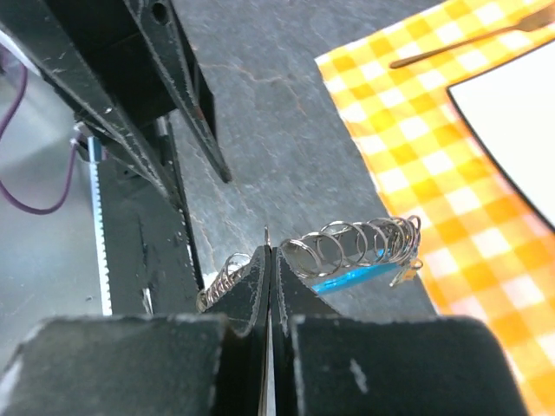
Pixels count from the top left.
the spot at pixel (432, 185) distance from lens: 0.36 meters
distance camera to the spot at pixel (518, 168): 0.33 meters
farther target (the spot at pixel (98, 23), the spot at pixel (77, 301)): The spot at pixel (77, 301)
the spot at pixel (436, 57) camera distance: 0.41 meters
